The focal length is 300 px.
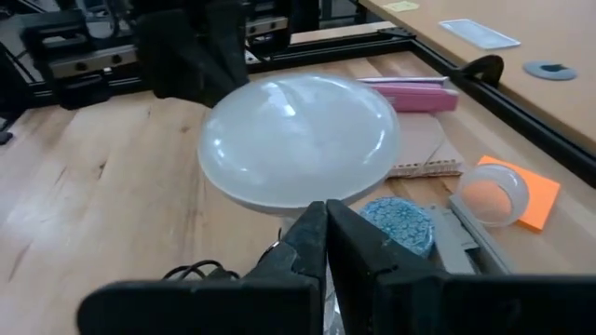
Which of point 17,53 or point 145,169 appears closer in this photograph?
point 145,169

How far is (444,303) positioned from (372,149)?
0.361 ft

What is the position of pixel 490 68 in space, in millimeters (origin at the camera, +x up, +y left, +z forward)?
(151, -298, 466)

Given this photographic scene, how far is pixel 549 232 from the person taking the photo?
274 mm

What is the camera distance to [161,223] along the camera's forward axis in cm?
30.9

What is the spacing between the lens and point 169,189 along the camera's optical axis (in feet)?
1.136

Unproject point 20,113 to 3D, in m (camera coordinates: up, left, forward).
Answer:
(0.088, 0.461, 0.500)

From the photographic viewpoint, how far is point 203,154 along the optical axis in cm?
15.3

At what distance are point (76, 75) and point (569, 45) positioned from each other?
79.1cm

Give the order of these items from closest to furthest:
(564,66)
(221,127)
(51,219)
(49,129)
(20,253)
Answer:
(221,127), (20,253), (51,219), (49,129), (564,66)

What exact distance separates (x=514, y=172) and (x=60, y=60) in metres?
0.346

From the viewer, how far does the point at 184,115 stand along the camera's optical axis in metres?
0.463

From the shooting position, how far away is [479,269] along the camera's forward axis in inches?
9.24

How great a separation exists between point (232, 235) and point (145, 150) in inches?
7.85

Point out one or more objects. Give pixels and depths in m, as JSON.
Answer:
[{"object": "dome", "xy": [298, 135], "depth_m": 0.151}]

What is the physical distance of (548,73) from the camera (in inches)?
19.69

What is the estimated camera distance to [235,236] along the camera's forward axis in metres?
0.292

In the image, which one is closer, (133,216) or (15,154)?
(133,216)
